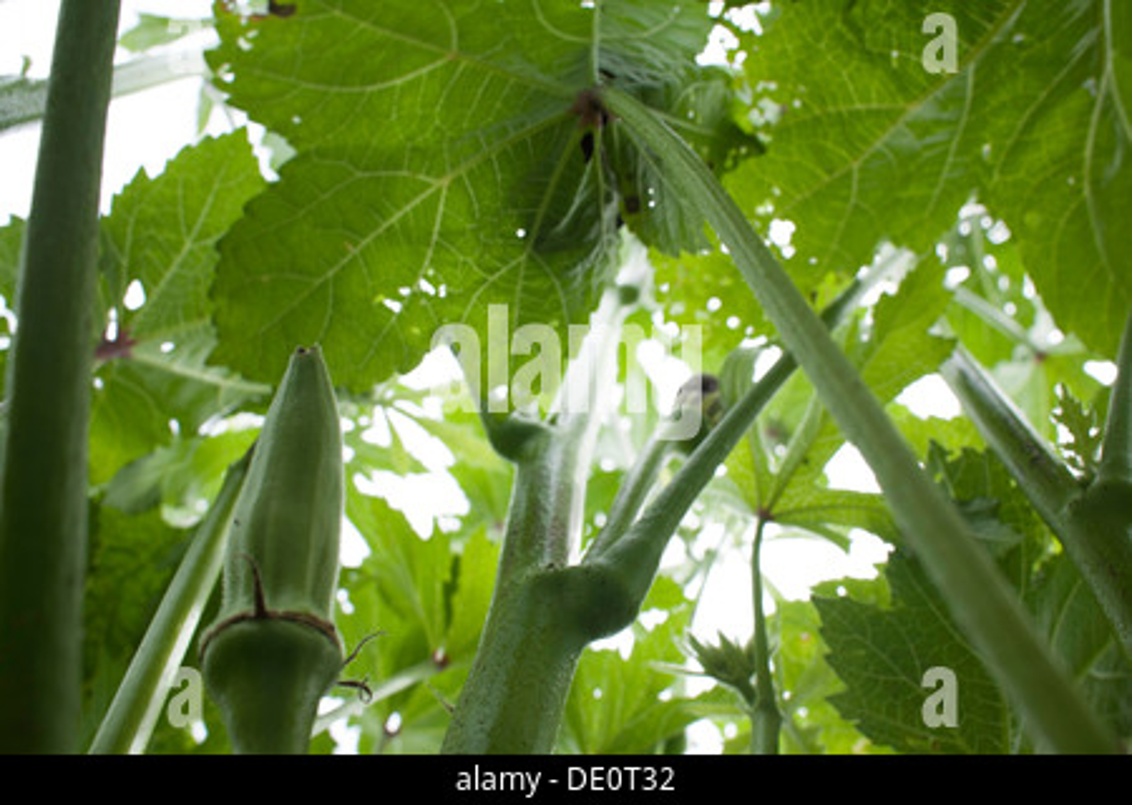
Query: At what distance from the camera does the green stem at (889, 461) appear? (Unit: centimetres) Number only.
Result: 39.5
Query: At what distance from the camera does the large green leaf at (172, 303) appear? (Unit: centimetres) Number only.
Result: 82.4
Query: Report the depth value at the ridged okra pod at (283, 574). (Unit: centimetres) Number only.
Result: 43.3
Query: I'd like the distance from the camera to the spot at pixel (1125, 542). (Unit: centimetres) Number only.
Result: 53.7
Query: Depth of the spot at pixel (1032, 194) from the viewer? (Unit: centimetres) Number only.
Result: 72.5
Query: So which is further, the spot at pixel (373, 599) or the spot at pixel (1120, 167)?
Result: spot at pixel (373, 599)
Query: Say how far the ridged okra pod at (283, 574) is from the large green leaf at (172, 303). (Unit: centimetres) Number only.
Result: 42.2
